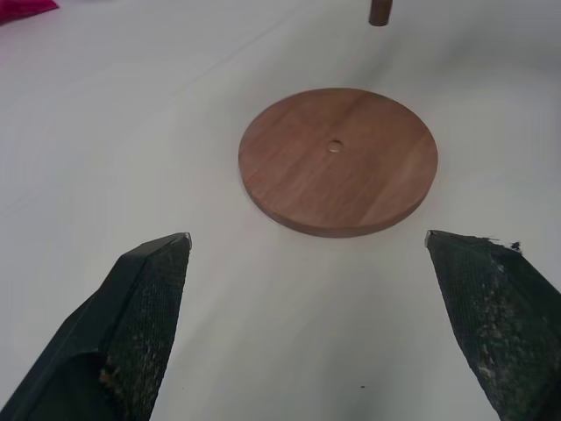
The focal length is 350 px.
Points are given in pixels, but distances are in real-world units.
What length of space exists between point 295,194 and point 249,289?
65 millimetres

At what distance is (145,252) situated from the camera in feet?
0.253

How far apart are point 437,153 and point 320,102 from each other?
0.307ft

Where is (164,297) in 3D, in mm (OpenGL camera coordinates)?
(-27, -20, -79)

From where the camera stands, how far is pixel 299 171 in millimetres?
226

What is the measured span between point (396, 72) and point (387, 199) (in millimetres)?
150

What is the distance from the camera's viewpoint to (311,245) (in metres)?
0.208

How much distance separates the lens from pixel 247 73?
0.318 m

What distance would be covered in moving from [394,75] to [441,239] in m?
0.243

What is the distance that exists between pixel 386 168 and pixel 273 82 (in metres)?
0.143

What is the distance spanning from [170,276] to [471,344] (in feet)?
0.239

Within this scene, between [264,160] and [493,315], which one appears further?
[264,160]

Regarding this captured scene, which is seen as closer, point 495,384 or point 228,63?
point 495,384

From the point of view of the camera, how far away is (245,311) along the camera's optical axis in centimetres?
18.6

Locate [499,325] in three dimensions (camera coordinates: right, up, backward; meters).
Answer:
(0.044, -0.023, -0.068)

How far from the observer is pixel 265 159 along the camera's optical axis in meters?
0.234

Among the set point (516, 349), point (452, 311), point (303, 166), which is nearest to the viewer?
point (516, 349)

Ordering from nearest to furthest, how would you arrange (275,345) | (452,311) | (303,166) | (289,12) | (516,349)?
(516,349), (452,311), (275,345), (303,166), (289,12)

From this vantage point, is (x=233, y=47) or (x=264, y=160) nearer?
(x=264, y=160)

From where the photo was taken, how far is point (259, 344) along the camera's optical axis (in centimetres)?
17.4

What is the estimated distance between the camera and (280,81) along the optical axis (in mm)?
306

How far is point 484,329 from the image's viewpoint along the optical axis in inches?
2.86

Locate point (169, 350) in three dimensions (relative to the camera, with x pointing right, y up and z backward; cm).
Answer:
(-2.7, -3.3, -8.3)
